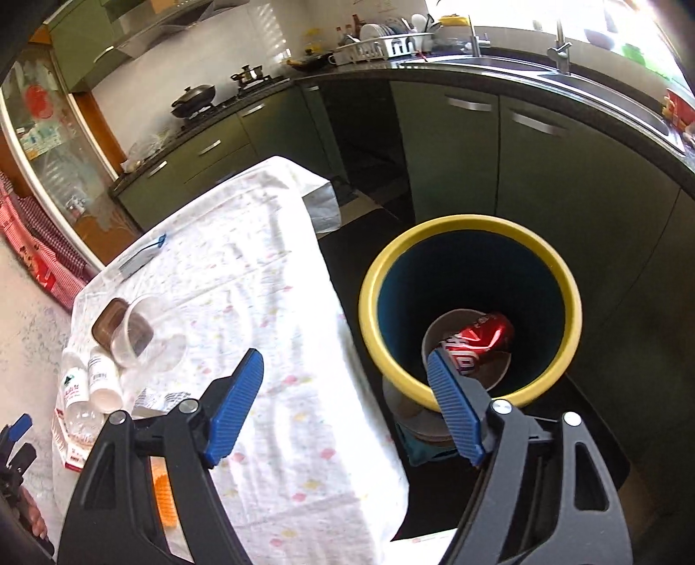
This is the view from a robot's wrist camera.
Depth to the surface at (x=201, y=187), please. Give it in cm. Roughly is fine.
133 cm.
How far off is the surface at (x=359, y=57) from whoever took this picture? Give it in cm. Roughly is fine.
Approximately 96 cm.
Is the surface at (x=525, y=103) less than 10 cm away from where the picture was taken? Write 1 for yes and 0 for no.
0
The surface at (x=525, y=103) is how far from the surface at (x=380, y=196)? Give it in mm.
Straight line: 952 mm.
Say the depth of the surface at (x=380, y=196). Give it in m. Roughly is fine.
I'd say 1.26 m.
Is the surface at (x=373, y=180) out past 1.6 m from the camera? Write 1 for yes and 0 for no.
0
